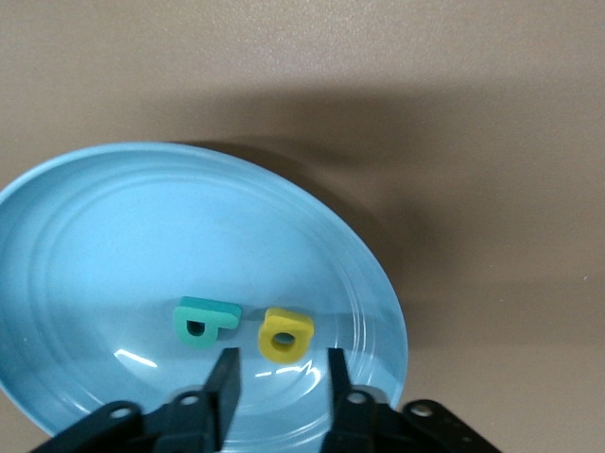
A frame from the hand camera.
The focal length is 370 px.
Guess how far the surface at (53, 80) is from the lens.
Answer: around 14.7 cm
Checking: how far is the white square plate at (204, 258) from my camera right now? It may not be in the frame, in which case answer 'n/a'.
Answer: n/a
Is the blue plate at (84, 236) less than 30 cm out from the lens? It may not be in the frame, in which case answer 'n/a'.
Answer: yes
